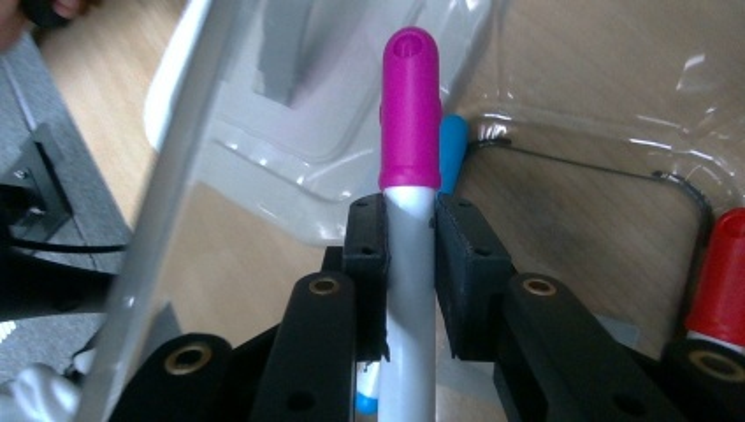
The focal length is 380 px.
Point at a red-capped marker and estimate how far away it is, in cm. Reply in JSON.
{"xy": [723, 273], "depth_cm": 13.2}
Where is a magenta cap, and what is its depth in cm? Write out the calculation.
Location: (410, 113)
Opposite edges: (411, 27), (411, 185)
Span in pixels = 185 - 27 = 158 px
Actual span ≈ 4.1 cm
Depth = focal length * actual span / span in pixels = 380 * 4.1 / 158 = 9.9 cm
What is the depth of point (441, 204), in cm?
9.2
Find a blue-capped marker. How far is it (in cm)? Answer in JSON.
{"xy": [452, 150], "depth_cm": 16.6}
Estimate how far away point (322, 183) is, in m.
0.20
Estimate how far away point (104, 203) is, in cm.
112.4
